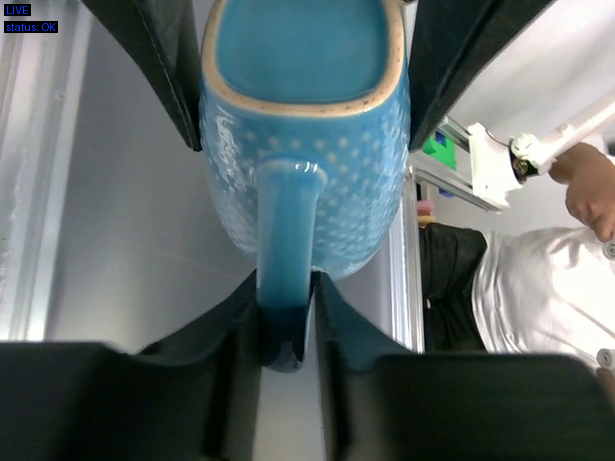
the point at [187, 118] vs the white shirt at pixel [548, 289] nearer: the point at [187, 118]
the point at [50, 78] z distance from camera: 27 cm
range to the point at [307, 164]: 9 cm
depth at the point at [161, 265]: 31 cm
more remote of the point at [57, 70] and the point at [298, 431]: the point at [298, 431]
